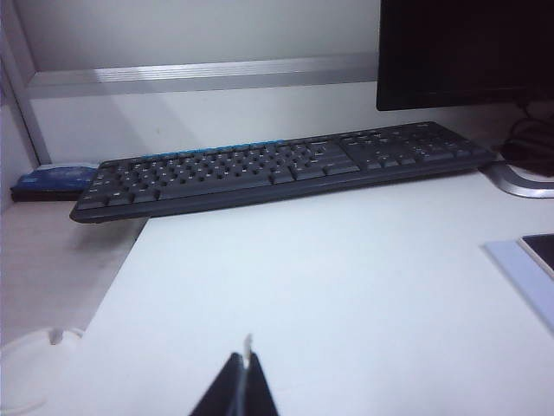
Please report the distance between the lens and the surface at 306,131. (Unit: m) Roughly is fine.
0.58
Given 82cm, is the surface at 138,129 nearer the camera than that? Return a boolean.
true
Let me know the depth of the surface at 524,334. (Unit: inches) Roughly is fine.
9
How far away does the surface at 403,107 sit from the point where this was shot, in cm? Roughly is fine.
40
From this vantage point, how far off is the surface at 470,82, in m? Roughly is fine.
0.38
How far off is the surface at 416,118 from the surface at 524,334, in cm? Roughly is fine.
38
